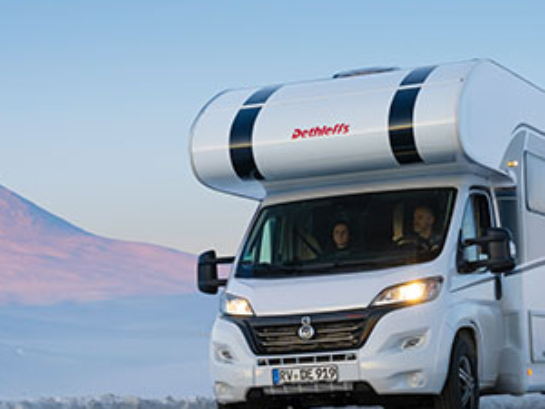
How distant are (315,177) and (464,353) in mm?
2152

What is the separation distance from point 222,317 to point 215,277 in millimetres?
673

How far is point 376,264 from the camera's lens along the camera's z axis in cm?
1294

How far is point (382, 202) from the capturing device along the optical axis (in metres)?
13.4

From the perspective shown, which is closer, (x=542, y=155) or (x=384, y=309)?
(x=384, y=309)

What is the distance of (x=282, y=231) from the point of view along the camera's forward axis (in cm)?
1352

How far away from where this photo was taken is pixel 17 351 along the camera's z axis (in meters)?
46.8

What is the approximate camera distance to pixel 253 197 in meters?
14.4

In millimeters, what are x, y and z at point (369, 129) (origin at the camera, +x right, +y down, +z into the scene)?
(885, -678, 13135)

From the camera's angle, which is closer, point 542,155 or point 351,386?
point 351,386

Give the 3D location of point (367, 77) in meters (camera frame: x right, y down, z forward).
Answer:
(0.91, -1.21, 13.69)

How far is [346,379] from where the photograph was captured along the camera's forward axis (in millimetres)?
12562

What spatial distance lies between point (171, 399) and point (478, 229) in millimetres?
3561

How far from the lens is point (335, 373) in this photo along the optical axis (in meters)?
12.6

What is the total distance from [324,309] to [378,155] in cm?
153

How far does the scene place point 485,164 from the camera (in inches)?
520

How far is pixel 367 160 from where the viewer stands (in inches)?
520

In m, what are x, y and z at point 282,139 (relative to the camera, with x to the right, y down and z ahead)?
(0.09, -0.61, 13.50)

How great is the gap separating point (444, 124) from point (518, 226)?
1.81 m

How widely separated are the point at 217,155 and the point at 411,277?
7.81 ft
